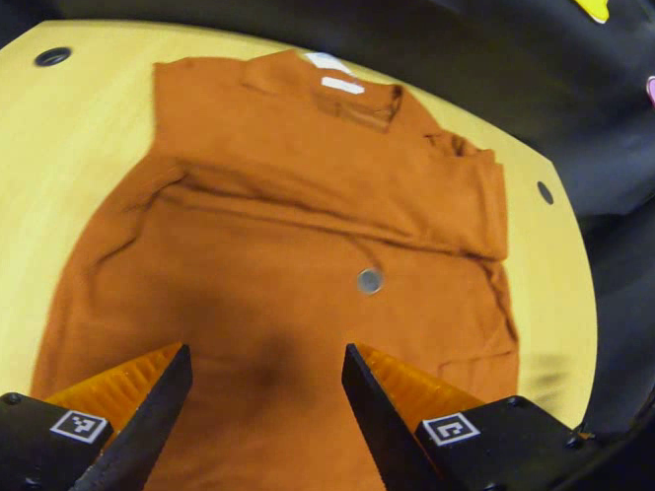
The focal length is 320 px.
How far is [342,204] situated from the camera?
0.873ft

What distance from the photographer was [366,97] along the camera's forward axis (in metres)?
0.37

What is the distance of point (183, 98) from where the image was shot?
0.835 feet

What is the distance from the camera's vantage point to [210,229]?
0.725ft

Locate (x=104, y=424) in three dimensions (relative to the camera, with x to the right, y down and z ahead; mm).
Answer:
(-61, 62, 61)

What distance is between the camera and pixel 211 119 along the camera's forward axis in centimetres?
25.6

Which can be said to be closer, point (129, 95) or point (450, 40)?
point (129, 95)

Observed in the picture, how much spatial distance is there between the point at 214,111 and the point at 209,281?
0.18 m

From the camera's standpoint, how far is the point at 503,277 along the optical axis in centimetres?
33.4

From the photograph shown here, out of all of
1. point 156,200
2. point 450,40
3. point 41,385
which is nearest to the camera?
point 41,385

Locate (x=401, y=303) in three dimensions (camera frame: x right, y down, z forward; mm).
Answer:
(63, 55, 256)

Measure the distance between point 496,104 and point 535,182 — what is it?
0.596 ft

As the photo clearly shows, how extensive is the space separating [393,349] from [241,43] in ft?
1.45

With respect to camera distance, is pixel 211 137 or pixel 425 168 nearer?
pixel 211 137

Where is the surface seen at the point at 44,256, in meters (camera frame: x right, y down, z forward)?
(-0.207, 0.014, 0.164)

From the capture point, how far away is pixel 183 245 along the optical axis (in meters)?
0.21

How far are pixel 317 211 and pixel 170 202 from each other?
118 millimetres

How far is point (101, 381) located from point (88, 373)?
0.296ft

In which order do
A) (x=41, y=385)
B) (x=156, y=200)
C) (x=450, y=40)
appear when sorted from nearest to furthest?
(x=41, y=385) → (x=156, y=200) → (x=450, y=40)

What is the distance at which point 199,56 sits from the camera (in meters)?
0.30

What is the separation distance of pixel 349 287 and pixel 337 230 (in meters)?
0.05

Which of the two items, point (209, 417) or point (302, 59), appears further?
point (302, 59)

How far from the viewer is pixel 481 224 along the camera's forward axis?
33.3cm
